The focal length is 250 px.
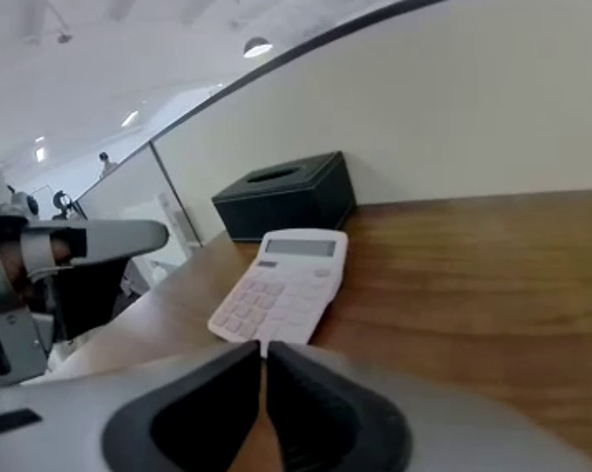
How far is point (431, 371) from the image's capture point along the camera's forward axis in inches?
6.28

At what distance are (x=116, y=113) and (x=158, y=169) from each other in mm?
4048

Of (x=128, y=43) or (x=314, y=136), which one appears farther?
(x=128, y=43)

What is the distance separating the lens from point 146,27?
259.7 cm

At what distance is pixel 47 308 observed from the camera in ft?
0.446

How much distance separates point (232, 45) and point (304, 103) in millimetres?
5004

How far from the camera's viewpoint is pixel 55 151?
9.167 ft

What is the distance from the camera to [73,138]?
2924 millimetres

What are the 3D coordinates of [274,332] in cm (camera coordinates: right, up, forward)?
(-1.9, -8.9, 22.3)

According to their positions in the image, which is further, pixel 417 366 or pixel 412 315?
pixel 412 315

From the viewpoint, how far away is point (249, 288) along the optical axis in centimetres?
28.0

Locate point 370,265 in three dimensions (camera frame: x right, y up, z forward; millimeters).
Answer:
(85, -34, 282)

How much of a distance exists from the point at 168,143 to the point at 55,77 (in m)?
3.800

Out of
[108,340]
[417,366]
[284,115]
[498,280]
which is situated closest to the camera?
[417,366]

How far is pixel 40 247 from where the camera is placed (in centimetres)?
11.4

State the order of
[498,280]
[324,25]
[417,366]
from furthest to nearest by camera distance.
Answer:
1. [324,25]
2. [498,280]
3. [417,366]

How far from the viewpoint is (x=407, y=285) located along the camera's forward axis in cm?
23.8

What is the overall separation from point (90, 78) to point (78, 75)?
0.184 m

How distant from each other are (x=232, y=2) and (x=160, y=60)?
153.9 cm

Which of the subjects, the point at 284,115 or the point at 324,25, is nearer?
the point at 284,115

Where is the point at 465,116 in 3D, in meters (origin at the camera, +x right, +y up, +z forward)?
(0.216, 0.145, 0.267)

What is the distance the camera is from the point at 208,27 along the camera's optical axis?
10.755 feet

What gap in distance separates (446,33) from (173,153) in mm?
637
